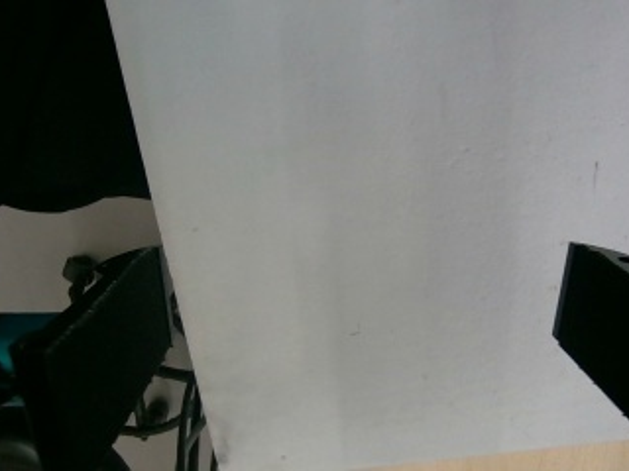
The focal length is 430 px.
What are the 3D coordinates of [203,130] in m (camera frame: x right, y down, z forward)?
(-0.057, -0.054, 0.218)

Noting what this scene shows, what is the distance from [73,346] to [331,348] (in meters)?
0.20

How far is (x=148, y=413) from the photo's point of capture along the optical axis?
92.2 centimetres

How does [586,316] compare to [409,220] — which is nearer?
[586,316]

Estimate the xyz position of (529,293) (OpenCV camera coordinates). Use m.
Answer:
(0.124, 0.033, 0.244)

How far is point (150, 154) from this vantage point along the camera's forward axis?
0.725 ft

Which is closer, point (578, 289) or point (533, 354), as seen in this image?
point (578, 289)

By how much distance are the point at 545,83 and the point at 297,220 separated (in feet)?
0.47

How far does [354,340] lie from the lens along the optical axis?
0.825 ft

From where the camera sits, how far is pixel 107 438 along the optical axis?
0.07m

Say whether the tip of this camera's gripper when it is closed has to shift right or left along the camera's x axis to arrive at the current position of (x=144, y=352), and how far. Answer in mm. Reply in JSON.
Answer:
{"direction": "left", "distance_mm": 44}

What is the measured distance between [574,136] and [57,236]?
3.076 feet

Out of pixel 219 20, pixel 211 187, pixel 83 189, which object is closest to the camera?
pixel 219 20

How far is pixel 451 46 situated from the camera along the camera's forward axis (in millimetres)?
208

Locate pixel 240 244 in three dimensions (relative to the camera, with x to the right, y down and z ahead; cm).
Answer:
(-4.0, 0.5, 23.5)

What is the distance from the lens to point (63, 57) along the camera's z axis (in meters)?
0.31

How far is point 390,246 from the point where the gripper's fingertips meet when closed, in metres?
0.13

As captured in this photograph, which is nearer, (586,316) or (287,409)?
(586,316)

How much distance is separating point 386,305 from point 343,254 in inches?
1.58

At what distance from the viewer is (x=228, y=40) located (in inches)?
8.14

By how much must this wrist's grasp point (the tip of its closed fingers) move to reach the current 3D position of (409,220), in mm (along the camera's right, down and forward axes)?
(42, -14, 120)

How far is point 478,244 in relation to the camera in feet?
0.78

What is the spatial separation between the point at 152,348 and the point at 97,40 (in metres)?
0.30

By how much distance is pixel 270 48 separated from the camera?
208 millimetres

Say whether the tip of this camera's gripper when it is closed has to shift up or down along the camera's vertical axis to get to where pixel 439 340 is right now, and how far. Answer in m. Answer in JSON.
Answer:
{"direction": "down", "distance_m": 0.056}

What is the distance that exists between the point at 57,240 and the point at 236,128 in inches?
32.58

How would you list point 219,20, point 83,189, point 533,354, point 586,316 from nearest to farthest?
point 586,316, point 219,20, point 533,354, point 83,189
